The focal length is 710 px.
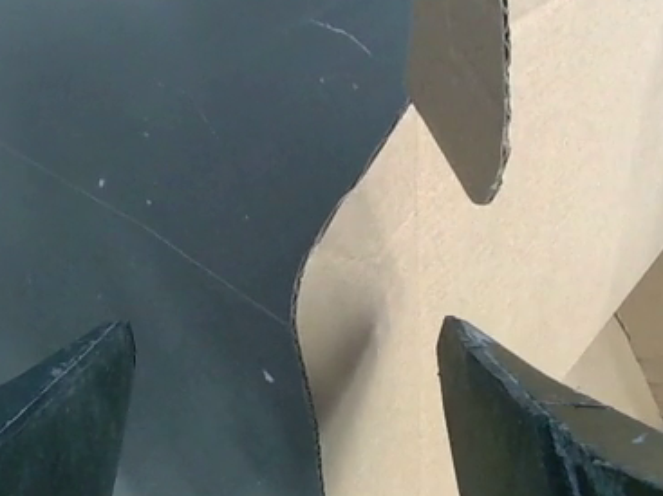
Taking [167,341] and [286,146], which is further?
[286,146]

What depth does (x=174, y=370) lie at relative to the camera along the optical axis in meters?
0.276

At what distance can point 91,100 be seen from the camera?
276 mm

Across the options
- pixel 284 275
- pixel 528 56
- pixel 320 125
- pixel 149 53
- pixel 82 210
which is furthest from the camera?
pixel 320 125

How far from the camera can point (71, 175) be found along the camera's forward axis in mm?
265

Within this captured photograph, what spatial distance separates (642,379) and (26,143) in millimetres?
383

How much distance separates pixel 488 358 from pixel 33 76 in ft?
0.714

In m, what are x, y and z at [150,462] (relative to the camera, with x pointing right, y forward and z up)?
(-0.069, 0.264, -0.082)

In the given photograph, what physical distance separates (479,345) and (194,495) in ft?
0.598

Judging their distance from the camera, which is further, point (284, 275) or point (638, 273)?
point (638, 273)

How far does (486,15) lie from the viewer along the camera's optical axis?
112mm

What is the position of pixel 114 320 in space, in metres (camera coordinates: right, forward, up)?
(-0.083, 0.265, -0.028)

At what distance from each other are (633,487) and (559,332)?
9.15 inches

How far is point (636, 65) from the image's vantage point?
10.35 inches

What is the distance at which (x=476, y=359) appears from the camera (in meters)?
0.121

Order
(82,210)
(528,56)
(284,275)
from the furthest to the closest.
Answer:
(284,275)
(82,210)
(528,56)

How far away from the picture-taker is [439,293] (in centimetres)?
19.3

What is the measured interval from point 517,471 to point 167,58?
250 mm

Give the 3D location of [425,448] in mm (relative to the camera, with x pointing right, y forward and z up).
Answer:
(28, 217, -61)

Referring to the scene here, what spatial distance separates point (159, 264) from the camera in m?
0.281

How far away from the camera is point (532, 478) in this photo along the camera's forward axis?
0.094 m

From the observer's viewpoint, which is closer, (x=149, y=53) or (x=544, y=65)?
(x=544, y=65)

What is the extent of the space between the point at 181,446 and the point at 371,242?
15.7cm
